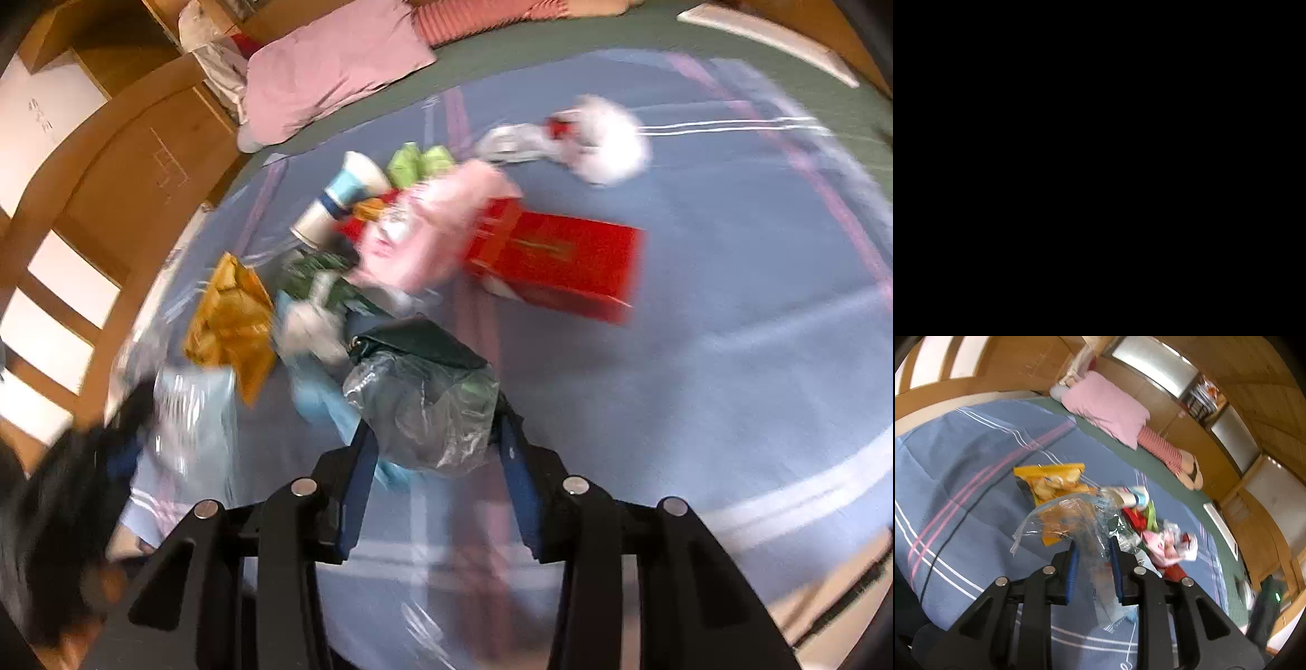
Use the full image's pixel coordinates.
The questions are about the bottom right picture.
> Quick one: depth of the spot at 1074,408? A rough figure will do.
702 mm.
> If I'm looking through this camera, how far away is the spot at 1020,547? A rough figure will do.
179 mm.
> Is it more than 2000 mm from the camera to the spot at 1202,417? Reply YES or NO.
NO.
> What's the depth to the spot at 1137,395? A rough figure will do.
1069 mm.
> Checking: how far is the spot at 1139,427 from my camera right now? A rough figure will do.
857 mm.
> Depth estimate for the spot at 1076,518, please. A rough figure will do.
125 mm.
> Depth to the spot at 1050,575, please. A rough figure will do.
71 mm.
> distance from the spot at 1050,575 to the spot at 1202,417? A rough figure will do.
1762 mm.
